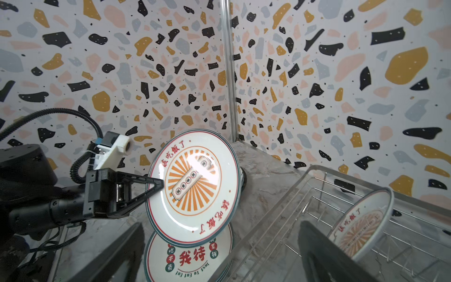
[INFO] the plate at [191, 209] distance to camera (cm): 25.9
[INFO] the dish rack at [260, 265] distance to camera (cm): 32.9
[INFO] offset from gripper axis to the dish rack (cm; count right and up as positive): [8.4, -28.1]
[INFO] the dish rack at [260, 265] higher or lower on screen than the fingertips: lower
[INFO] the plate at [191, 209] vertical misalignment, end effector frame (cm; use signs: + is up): -12.4
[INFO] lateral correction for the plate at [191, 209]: left
